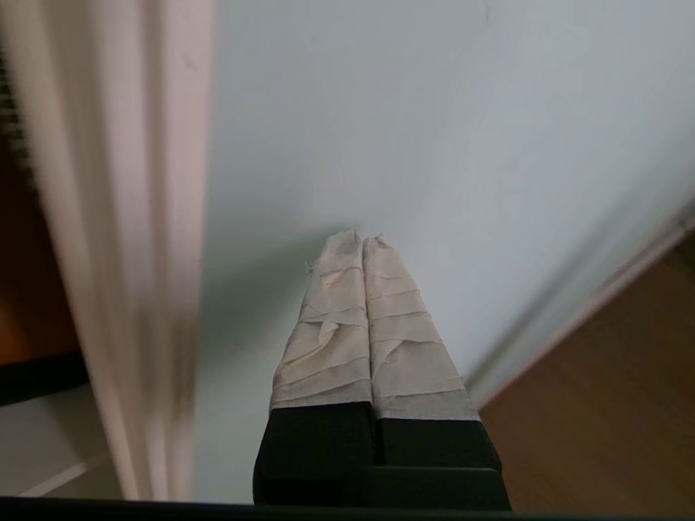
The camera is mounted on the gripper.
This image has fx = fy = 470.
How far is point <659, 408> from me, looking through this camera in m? 1.28 metres
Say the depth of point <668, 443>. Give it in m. 1.21 metres
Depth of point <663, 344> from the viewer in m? 1.46 metres
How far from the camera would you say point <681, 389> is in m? 1.34 metres
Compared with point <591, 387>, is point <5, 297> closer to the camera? yes
